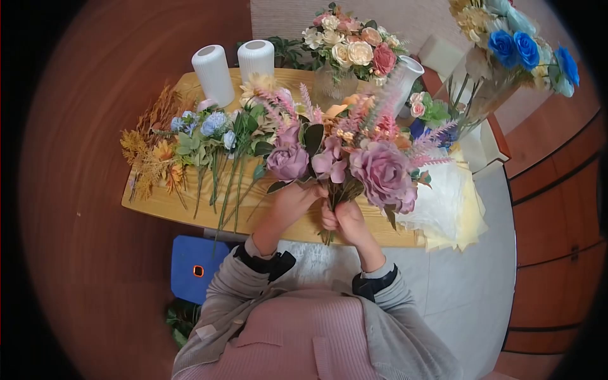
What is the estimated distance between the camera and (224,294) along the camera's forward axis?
294mm

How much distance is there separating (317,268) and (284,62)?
4.972 ft

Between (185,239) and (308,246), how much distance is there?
0.519 meters

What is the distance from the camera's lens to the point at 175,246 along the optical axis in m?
0.628

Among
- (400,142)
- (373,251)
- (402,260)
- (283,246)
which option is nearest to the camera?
(400,142)

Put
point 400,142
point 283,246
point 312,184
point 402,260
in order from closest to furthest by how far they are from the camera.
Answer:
point 400,142, point 312,184, point 283,246, point 402,260

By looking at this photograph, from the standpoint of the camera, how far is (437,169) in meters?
0.486

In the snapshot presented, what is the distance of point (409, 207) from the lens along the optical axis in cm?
22.5

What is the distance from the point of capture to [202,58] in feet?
1.137

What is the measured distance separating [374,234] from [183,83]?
0.888m

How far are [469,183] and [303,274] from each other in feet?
2.145

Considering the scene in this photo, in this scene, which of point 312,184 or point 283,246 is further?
point 283,246

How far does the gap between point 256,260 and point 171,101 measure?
1.988 ft

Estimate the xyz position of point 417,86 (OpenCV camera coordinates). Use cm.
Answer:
(37.7, -39.1, 57.3)

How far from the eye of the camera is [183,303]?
2.156ft

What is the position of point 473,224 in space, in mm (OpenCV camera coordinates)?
(546, 113, 504)

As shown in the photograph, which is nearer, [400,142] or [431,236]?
[400,142]

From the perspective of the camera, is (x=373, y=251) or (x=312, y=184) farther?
(x=373, y=251)

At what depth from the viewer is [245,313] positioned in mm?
256

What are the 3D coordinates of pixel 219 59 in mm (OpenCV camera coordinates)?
(-259, -351, 378)

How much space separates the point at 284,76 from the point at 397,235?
63.2 centimetres

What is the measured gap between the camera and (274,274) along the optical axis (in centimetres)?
34.7

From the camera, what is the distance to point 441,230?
42.8cm
